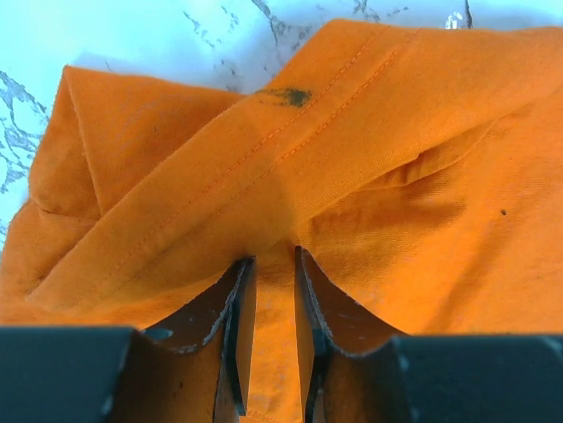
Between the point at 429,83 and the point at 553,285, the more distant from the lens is the point at 553,285.
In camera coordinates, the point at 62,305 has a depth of 12.5 cm.
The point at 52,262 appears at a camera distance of 12.7 cm.
